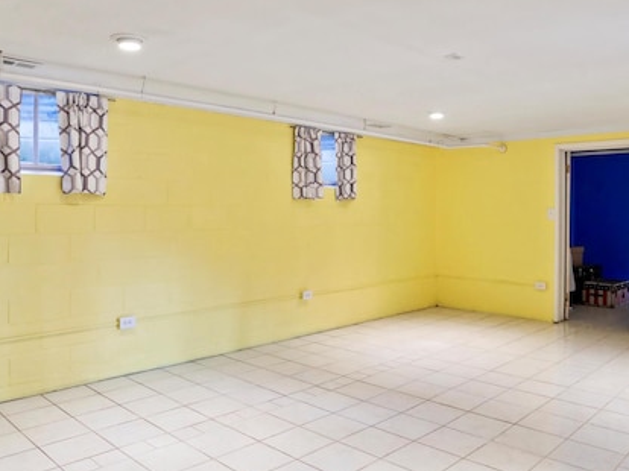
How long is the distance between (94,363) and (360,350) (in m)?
2.45

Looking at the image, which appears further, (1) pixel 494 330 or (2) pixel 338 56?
(1) pixel 494 330

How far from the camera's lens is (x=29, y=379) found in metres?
4.00

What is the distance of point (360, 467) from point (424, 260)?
4782 mm

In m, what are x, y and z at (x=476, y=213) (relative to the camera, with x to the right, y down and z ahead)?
(2.19, -0.30, 7.32)

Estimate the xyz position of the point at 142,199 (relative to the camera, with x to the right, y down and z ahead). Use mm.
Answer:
(-1445, -303, 4531)

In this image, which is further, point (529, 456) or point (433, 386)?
point (433, 386)

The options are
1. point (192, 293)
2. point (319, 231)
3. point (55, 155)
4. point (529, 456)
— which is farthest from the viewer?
point (319, 231)

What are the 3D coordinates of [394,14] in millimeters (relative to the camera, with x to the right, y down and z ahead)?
(397, -1101, 2651)

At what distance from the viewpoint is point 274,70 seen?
3.78 metres

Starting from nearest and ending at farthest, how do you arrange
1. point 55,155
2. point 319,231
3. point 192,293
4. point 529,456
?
point 529,456, point 55,155, point 192,293, point 319,231

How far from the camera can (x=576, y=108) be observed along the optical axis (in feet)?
16.7

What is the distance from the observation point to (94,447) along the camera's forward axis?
3.22 m

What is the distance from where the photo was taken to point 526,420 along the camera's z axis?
3.67 m

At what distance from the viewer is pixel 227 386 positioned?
14.1 feet

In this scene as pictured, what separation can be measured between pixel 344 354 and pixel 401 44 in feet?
10.1

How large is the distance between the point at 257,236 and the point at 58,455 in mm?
2750

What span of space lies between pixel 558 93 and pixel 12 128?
4.19 m

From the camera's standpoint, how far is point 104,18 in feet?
9.05

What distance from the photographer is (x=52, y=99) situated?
406 cm

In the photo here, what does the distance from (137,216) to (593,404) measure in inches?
149

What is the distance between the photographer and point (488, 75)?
3832mm

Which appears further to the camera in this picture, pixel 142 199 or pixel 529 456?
pixel 142 199
